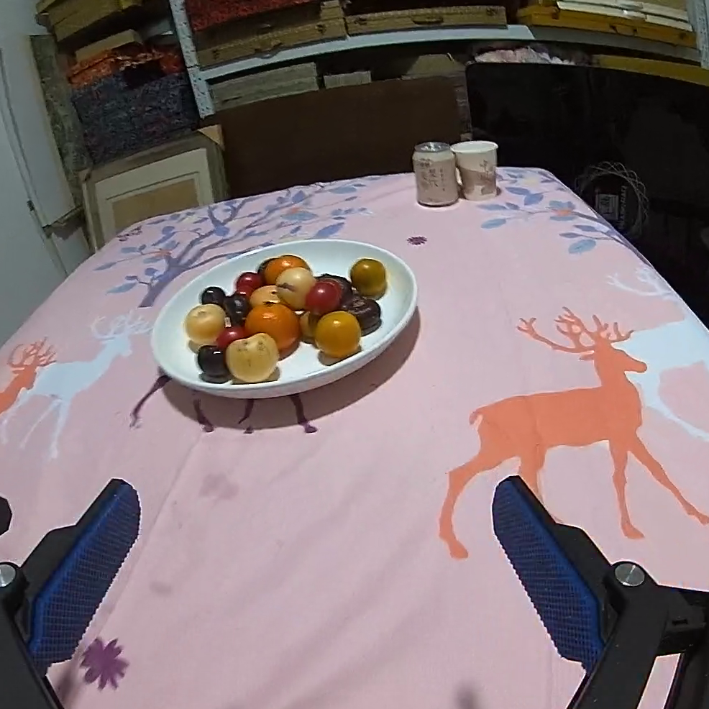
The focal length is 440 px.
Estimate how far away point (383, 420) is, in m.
0.318
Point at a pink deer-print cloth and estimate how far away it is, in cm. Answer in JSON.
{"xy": [293, 635], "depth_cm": 20.2}
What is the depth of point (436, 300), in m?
0.428
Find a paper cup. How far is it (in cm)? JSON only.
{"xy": [477, 157], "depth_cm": 57.9}
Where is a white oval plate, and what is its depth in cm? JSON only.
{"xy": [333, 252], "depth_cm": 49.9}
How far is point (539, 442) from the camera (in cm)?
26.9
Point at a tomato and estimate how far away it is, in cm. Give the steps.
Position in the image: (336, 333)
Endpoints: (315, 334), (361, 334)
Apparent span = 361 - 315 = 46 px
True span ≈ 3.7 cm
Depth = focal length × true span / apparent span = 440 × 3.7 / 46 = 35.4 cm
